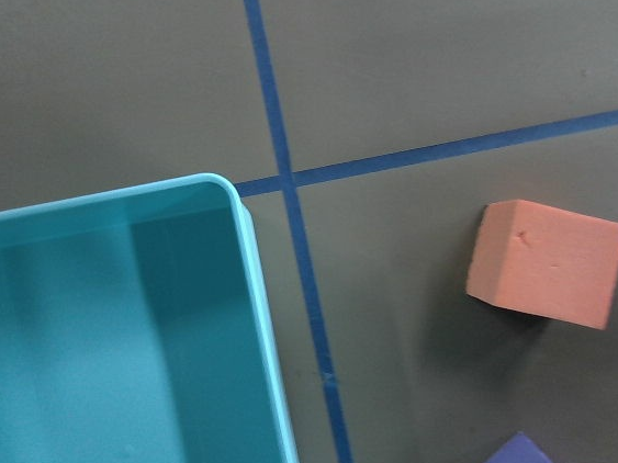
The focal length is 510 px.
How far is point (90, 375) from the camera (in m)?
0.34
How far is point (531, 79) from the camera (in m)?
0.33
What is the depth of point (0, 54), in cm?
33.2
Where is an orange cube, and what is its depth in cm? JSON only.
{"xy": [547, 261], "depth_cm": 28.0}
